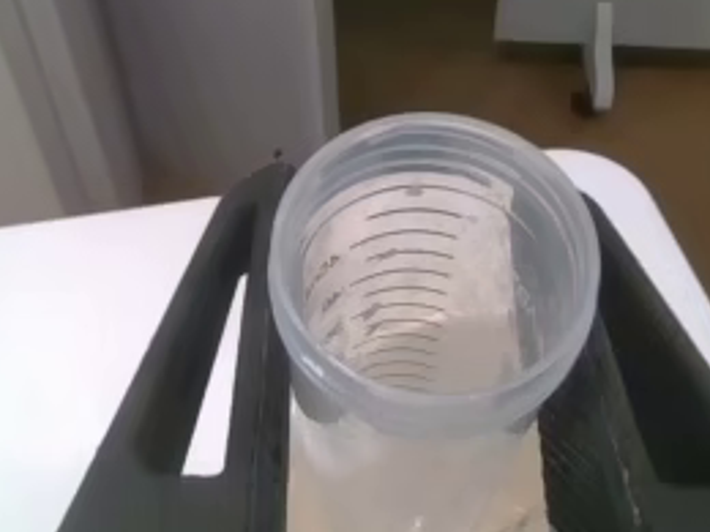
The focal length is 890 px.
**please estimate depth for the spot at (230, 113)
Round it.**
Around 107cm

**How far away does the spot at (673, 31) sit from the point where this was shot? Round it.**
Around 135cm

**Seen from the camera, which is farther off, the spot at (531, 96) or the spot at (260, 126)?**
The spot at (531, 96)

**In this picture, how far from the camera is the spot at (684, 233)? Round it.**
Around 119cm

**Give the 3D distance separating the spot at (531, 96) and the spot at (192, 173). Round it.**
Around 54cm

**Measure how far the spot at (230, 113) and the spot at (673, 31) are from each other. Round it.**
Around 72cm

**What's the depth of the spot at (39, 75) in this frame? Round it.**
Around 80cm

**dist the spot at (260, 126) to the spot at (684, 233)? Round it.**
Around 58cm

